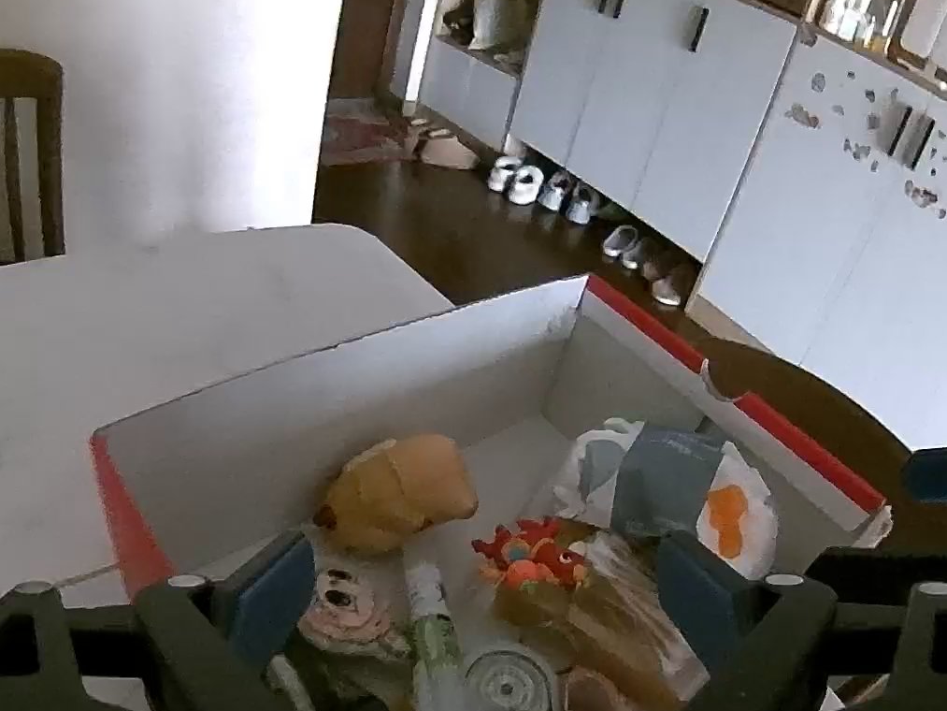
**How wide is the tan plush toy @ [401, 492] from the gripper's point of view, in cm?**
4.7 centimeters

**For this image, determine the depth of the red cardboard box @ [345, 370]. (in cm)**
30.4 centimeters

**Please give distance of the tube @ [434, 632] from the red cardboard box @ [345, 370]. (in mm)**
120 millimeters

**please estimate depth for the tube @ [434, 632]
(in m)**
0.284 meters

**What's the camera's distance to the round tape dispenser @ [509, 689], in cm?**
29.0 centimeters

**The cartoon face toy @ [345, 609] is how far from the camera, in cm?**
27.9 centimeters

